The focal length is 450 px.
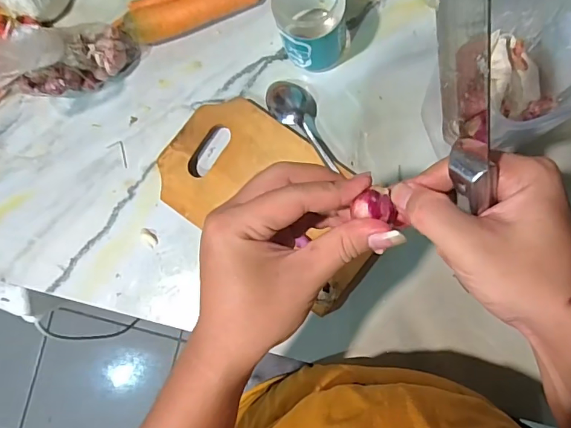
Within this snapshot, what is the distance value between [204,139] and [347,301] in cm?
22.0

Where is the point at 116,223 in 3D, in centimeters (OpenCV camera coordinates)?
(-17.3, 1.2, 49.4)

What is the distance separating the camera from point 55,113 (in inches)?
20.44

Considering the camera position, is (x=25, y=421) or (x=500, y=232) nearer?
(x=500, y=232)

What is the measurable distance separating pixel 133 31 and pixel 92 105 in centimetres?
8.8

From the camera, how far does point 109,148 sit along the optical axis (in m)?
0.505

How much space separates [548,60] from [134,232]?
0.420 metres

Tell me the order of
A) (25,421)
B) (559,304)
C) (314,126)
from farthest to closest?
(25,421) > (314,126) > (559,304)

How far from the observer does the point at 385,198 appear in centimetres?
24.4

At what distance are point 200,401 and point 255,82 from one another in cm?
34.2

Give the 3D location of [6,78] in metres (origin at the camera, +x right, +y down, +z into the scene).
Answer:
(-0.234, -0.114, 0.426)

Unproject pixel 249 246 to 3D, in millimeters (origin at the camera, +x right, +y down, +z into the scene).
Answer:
(-18, 17, 235)

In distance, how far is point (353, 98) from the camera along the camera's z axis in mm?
475

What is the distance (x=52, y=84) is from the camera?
0.492 meters

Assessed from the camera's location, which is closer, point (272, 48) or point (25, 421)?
point (272, 48)

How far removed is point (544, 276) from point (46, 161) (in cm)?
49.6

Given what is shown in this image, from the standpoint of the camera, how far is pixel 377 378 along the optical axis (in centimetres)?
38.6

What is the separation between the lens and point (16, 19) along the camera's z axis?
50.4cm

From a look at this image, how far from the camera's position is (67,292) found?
0.497 meters

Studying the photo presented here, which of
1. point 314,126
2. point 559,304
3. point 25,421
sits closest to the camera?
point 559,304

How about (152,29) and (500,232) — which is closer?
(500,232)

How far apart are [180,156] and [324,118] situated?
0.495 ft

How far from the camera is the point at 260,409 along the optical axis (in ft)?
1.350
